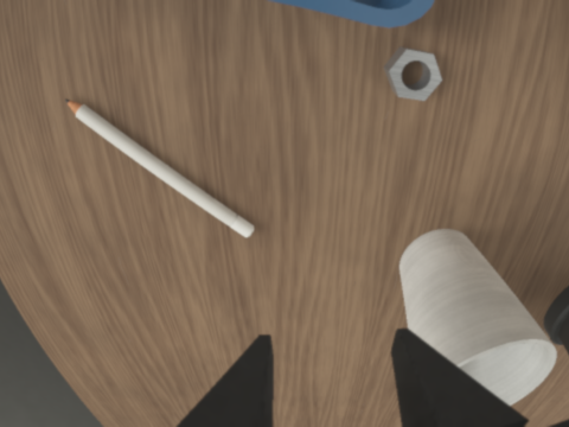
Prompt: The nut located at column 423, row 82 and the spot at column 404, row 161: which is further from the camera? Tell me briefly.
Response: The spot at column 404, row 161, I'd say.

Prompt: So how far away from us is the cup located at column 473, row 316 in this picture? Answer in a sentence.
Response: It's about 159 mm away.

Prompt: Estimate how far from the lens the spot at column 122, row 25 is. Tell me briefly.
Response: 171 mm.

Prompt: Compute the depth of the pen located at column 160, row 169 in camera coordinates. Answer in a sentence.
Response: That's 209 mm.

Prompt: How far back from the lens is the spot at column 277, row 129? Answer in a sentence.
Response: I'd estimate 203 mm.

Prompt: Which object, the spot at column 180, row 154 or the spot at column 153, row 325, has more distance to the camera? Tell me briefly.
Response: Looks like the spot at column 153, row 325.

